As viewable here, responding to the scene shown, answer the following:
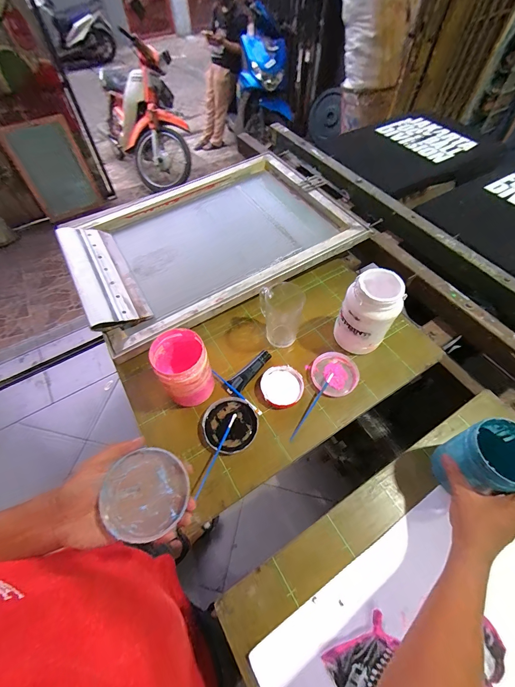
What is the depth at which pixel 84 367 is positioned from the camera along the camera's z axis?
1.630 meters

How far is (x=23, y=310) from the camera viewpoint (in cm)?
181.8

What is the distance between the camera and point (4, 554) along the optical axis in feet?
0.969

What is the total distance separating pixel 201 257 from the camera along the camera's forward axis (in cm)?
75.5

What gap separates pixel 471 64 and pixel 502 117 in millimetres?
488

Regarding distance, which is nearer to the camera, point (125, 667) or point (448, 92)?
point (125, 667)

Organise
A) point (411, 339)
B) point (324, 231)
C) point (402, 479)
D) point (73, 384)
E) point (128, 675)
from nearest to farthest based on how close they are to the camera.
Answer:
point (128, 675) → point (402, 479) → point (411, 339) → point (324, 231) → point (73, 384)

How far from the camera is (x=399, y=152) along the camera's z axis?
1.097 metres

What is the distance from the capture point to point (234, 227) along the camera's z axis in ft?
2.635

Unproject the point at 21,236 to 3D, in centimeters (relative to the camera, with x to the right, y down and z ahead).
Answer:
(-180.3, -82.0, 225.3)

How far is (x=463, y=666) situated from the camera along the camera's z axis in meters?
0.279

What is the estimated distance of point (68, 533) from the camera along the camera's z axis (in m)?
0.311

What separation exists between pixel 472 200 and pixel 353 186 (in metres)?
0.382

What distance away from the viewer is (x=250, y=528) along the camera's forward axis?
1206mm

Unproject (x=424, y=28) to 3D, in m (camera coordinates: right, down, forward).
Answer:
(0.784, -1.478, 1.375)

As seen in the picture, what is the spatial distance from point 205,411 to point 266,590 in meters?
0.277

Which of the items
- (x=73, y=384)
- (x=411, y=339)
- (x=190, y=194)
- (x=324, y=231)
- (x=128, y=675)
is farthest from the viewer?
(x=73, y=384)

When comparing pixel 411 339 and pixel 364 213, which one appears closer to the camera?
pixel 411 339

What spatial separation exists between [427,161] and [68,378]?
1.907 meters

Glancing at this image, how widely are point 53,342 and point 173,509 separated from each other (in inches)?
66.75

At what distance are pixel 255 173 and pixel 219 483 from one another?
0.870 meters

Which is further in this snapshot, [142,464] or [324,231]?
[324,231]

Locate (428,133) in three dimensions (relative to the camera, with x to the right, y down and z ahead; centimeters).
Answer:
(64.9, -79.8, 111.8)
